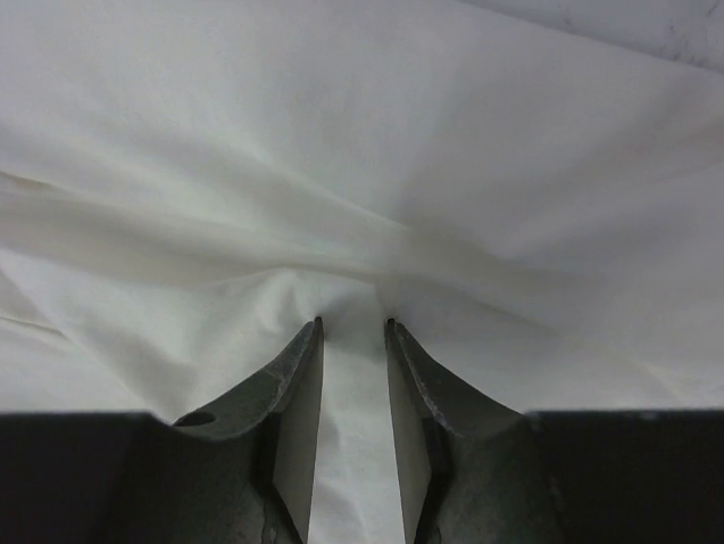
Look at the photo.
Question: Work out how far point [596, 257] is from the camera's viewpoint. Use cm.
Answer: Its depth is about 13.0 centimeters.

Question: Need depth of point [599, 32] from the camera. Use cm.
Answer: It's roughly 10.6 centimeters from the lens.

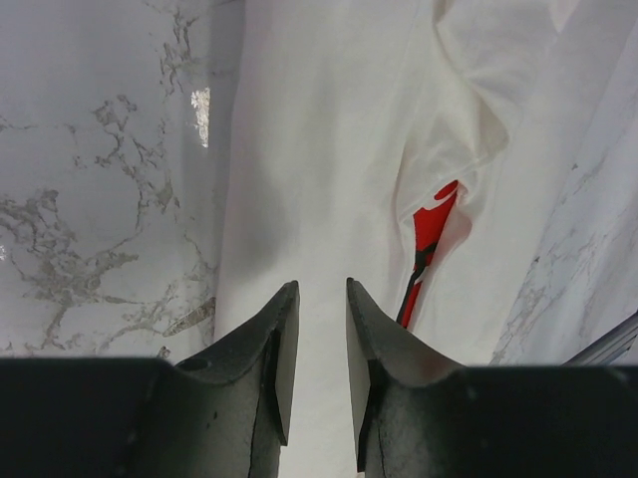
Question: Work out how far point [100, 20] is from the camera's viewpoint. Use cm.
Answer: Its depth is about 11.0 centimeters.

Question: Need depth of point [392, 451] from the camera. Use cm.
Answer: It's roughly 6.5 centimeters from the lens.

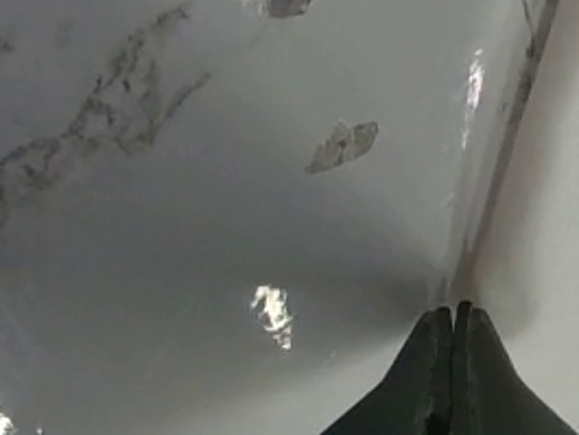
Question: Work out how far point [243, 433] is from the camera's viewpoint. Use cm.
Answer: Its depth is about 15.1 centimeters.

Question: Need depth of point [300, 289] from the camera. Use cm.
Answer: It's roughly 13.2 centimeters from the lens.

